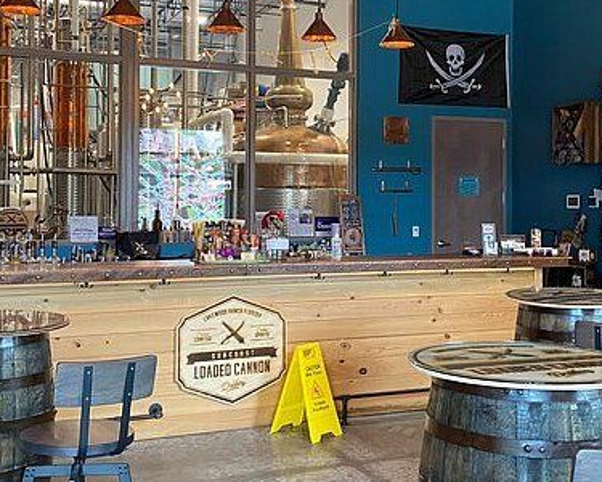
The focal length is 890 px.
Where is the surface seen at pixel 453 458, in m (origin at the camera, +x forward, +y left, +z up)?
(2.67, -0.46, -0.65)

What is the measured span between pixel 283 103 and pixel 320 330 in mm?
4159

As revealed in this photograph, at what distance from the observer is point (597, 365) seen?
9.50 feet

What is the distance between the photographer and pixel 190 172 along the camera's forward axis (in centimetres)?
895

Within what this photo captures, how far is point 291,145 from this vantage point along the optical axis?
914 centimetres

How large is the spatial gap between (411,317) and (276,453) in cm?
137

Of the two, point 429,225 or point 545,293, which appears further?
point 429,225

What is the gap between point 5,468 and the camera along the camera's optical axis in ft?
10.8

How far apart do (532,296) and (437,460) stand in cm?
219

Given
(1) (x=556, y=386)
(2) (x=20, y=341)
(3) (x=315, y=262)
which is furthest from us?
(3) (x=315, y=262)

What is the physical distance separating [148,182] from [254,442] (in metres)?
4.20

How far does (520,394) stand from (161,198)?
6611mm

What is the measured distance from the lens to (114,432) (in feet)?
10.1

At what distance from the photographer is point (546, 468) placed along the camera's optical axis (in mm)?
2543

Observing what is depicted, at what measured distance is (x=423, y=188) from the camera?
31.4 ft

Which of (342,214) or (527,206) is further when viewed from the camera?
(527,206)

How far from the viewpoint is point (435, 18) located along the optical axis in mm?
9626

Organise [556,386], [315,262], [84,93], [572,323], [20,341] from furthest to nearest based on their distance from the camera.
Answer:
[84,93] > [315,262] > [572,323] > [20,341] > [556,386]

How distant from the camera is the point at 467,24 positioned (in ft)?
32.2

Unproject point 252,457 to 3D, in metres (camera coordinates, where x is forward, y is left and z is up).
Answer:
(4.84, 0.25, -1.15)

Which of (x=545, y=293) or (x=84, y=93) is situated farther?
(x=84, y=93)

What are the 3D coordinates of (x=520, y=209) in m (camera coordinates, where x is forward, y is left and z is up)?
(9.98, -2.50, 0.35)

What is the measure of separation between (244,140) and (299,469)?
494cm
